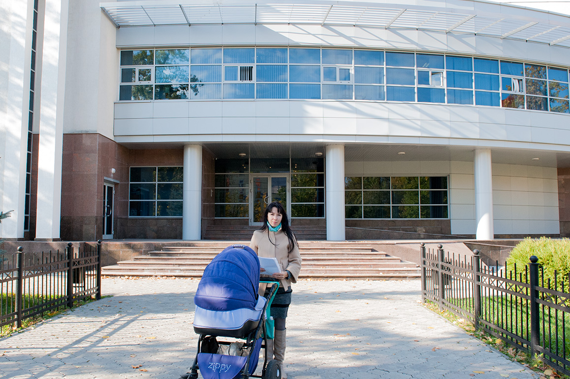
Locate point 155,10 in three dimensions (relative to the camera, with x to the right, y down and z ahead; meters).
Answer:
(-5.03, -6.95, 16.98)

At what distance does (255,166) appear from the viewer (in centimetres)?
2295

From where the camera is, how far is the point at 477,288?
6.91 meters

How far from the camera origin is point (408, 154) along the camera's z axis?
21.6m

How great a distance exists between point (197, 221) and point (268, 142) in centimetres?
435

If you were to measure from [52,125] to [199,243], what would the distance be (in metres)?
6.48

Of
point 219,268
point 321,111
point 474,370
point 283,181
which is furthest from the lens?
point 283,181

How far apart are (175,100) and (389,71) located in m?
8.94

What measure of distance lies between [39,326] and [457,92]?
58.8ft

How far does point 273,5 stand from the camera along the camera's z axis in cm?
1690

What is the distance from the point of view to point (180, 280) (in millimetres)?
12608

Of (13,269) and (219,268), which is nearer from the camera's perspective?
(219,268)

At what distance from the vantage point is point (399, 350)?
19.5 feet

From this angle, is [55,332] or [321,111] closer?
[55,332]

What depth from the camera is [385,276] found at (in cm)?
1306

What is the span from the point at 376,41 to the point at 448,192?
9.06m

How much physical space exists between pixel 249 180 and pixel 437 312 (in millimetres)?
15429

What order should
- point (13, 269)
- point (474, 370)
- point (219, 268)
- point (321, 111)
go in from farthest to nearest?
point (321, 111) → point (13, 269) → point (474, 370) → point (219, 268)

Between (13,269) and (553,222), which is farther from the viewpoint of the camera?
(553,222)

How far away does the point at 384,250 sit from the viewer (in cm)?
1578

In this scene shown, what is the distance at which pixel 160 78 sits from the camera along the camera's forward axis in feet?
60.1

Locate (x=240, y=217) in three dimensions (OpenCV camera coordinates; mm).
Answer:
(-2269, 1415, 22444)

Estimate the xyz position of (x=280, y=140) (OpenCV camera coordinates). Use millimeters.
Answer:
(-202, -1969, 18093)
